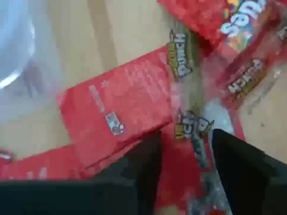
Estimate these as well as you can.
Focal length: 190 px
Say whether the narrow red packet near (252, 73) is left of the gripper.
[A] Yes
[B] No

B

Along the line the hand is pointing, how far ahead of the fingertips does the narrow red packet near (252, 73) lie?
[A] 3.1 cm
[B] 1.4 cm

B

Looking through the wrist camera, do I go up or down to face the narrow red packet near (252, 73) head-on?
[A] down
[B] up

B

